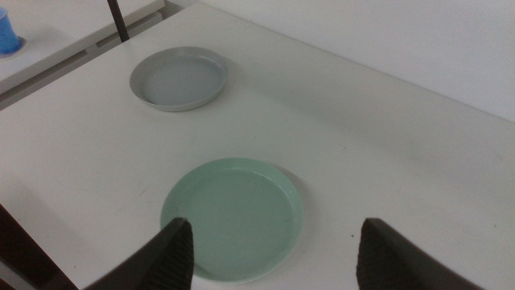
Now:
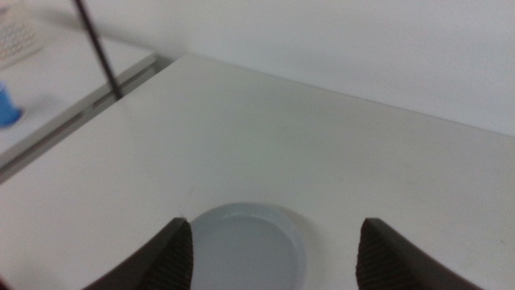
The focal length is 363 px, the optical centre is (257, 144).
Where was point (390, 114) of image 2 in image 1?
[401, 89]
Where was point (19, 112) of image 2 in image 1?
[20, 42]
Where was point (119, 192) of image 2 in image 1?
[119, 134]
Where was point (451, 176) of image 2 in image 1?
[453, 155]
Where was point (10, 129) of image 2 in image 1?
[10, 57]
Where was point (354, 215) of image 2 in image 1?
[353, 183]
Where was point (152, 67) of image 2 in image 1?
[160, 12]
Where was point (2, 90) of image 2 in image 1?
[4, 17]
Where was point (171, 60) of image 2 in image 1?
[181, 6]
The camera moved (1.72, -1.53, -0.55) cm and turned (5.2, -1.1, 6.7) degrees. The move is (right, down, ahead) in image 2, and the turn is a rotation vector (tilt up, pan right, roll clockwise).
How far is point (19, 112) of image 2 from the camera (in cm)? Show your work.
Match in image 1: (20, 42)
Lens distortion: small
Without the rotation = (20, 42) rotated by (-5.2, 1.1, -6.7) degrees = (26, 105)
Shift in x = 26 - 19 = 7 px, too small to triangulate
Estimated depth ≈ 83.4 cm
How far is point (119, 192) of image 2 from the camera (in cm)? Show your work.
Match in image 1: (119, 134)
Lens distortion: small
Without the rotation = (119, 134) rotated by (-5.2, 1.1, -6.7) degrees = (128, 183)
Shift in x = 128 - 119 = 9 px, too small to triangulate
Estimated depth ≈ 62.3 cm
